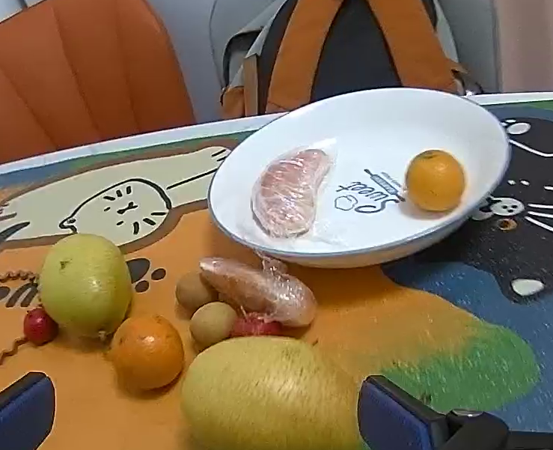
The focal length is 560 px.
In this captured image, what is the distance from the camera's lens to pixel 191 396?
0.231m

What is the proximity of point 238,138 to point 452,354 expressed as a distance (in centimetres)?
33.2

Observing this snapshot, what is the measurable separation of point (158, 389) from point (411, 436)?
22.4 cm

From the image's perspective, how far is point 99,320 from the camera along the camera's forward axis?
0.324m

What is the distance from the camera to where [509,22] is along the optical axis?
4.461 feet

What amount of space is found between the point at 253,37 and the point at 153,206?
1.520 feet

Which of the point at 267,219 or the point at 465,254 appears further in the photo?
the point at 267,219

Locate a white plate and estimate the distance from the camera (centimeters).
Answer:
[480, 127], 36.3 centimeters

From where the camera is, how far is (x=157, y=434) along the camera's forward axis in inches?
10.70

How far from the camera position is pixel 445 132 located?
0.392m

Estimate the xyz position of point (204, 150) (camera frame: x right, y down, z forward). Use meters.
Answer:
(-0.069, -0.072, 0.533)

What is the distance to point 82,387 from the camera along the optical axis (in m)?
0.314

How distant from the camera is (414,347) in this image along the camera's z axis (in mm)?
275

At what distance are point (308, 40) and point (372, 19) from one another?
9.4cm

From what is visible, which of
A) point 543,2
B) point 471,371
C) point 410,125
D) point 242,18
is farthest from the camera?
point 543,2

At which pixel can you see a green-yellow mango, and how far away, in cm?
[84,286], 32.2 cm

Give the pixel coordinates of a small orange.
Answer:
[434,180]

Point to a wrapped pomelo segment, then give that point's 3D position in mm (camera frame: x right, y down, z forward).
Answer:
(290,191), at (10, -23, 387)

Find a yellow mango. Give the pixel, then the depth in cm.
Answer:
(272,404), 20.9 cm

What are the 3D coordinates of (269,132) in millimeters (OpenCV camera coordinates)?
(-5, -73, 436)

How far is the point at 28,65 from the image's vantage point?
1082 millimetres

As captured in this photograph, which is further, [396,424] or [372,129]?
[372,129]
